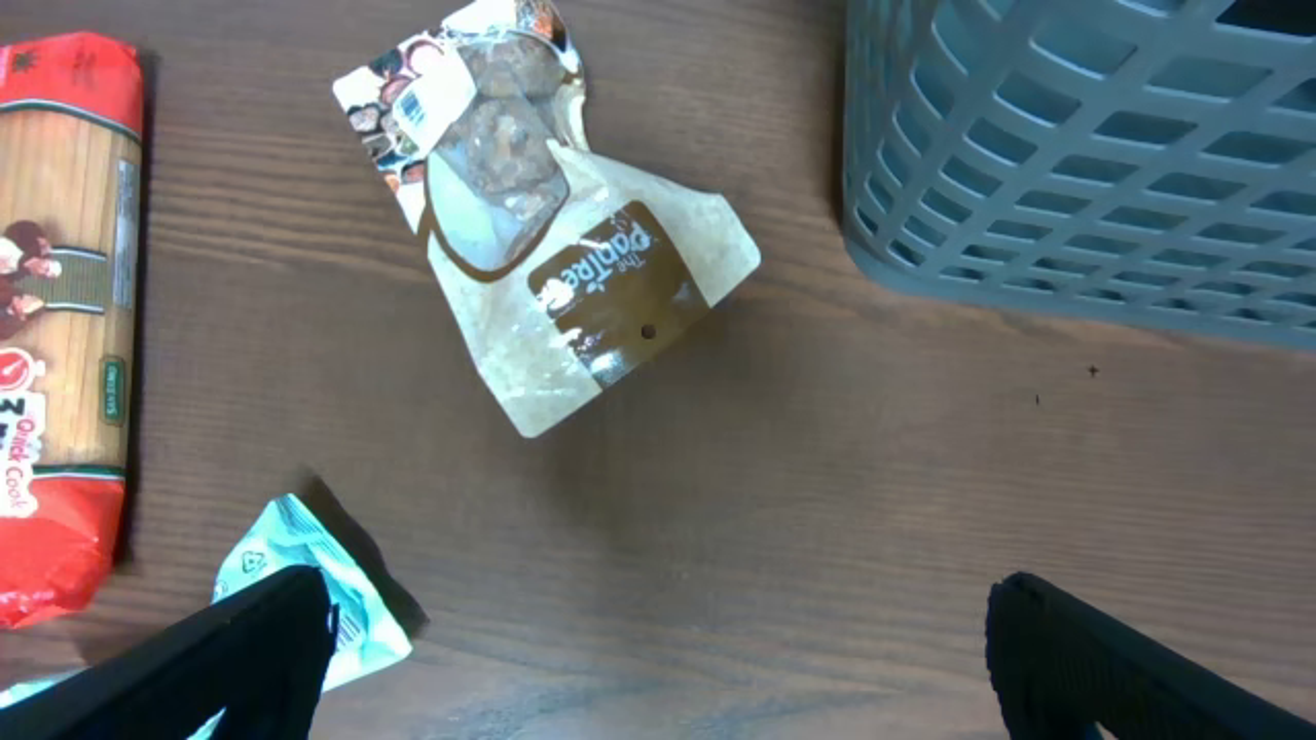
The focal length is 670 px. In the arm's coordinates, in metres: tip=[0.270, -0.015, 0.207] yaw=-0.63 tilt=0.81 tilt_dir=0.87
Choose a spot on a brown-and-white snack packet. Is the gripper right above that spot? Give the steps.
Brown-and-white snack packet: at (587, 255)
Spot straight below the gripper: (619, 613)
Offset right in the picture ~ -0.022 m
Offset up in the picture ~ 0.159 m
Picture right, in the arm's axes = (cos(yaw), sin(yaw)) = (cos(-0.63), sin(-0.63)) = (0.808, -0.589)
Picture up, in the arm's axes = (-sin(yaw), cos(yaw)) = (0.589, 0.808)
Move = offset right * picture right + offset up * picture up = -0.022 * (0.808, -0.589) + 0.159 * (0.589, 0.808) = (0.076, 0.141) m
Goal = tip + move = (0.270, -0.015) + (0.076, 0.141) = (0.346, 0.126) m
Length of the move = sqrt(0.076**2 + 0.141**2) = 0.160 m
Lined up (within 0.02 m)? 0.160 >= 0.02, so no
